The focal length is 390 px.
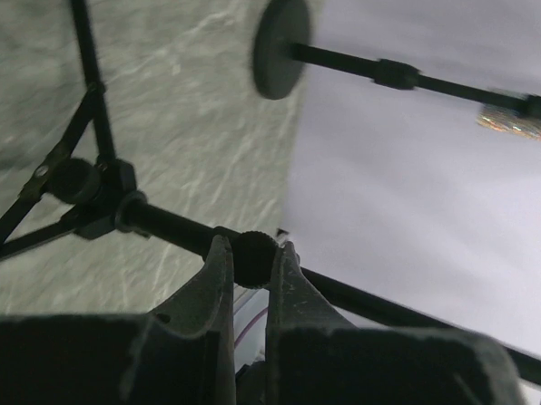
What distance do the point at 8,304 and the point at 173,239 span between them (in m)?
0.131

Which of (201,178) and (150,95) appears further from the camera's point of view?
(201,178)

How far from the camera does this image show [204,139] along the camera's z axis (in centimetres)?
35.8

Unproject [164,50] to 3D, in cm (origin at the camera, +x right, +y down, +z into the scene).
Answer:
(-7.4, -10.7, 27.5)

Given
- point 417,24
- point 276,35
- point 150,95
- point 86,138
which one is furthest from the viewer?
point 417,24

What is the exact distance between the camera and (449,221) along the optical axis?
532 mm

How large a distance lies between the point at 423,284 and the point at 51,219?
51.0 centimetres

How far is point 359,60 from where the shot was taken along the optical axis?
1.239 ft

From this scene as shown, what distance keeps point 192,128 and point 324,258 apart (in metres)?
0.382

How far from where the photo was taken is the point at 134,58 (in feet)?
0.833

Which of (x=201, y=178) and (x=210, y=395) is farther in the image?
(x=201, y=178)

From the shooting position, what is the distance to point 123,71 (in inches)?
9.83

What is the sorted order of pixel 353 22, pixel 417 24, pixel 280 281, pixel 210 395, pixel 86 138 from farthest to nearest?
1. pixel 353 22
2. pixel 417 24
3. pixel 86 138
4. pixel 280 281
5. pixel 210 395

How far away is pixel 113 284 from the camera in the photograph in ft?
1.040

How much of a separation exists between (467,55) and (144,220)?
436 mm

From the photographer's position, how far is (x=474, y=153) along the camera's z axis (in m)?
0.489

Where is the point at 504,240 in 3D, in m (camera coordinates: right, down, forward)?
(0.308, 0.050, 0.507)

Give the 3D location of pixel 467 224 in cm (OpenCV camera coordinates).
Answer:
(26.5, 2.9, 52.2)

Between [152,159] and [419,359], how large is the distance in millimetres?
297

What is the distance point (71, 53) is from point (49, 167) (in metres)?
0.072

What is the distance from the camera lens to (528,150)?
1.509 feet

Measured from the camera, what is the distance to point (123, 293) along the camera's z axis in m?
0.334

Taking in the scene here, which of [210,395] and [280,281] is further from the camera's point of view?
[280,281]
